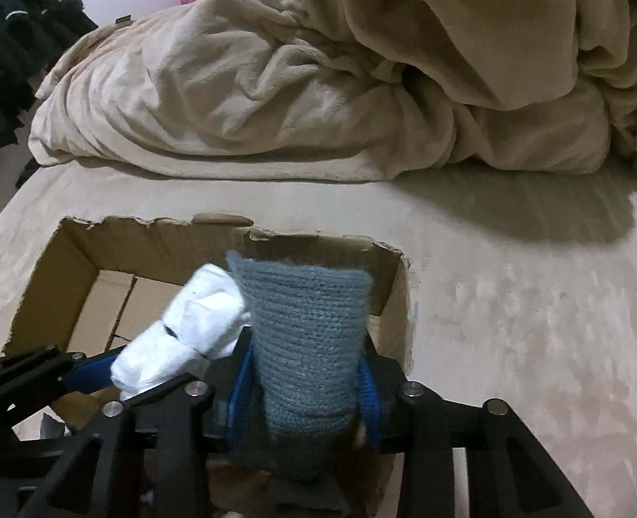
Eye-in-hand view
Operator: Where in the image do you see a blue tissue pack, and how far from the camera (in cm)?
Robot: no blue tissue pack in view
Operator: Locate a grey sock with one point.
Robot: x=308, y=346
